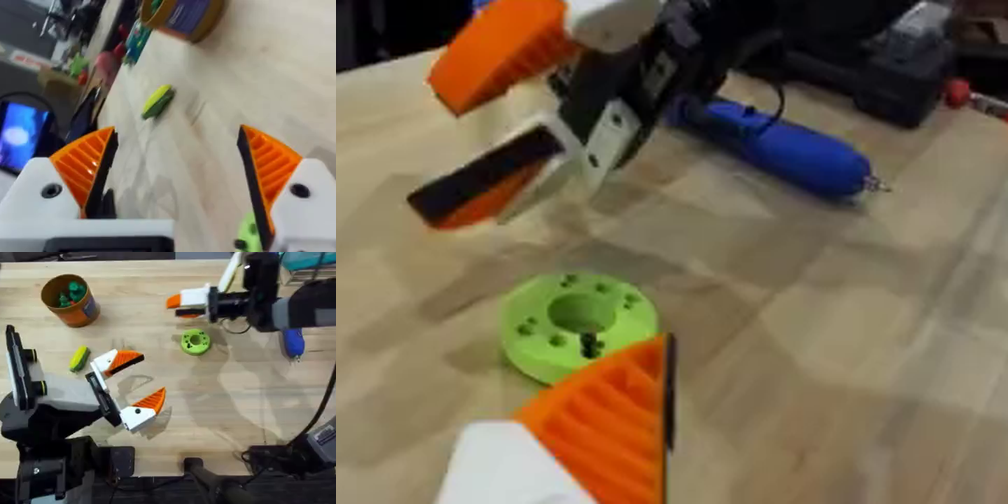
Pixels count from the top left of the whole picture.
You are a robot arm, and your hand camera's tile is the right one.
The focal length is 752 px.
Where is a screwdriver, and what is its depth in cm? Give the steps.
Position in the image: (785, 143)
Edge pixels: (768, 170), (790, 124)
Size in pixels = sqrt((790 - 768)^2 + (170 - 124)^2) = 51 px
Actual size ≈ 4.2 cm
Distance = focal length * actual size / size in pixels = 752 * 4.2 / 51 = 61.9 cm
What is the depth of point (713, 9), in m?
0.380
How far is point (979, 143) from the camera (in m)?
0.800
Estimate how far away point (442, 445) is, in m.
0.356
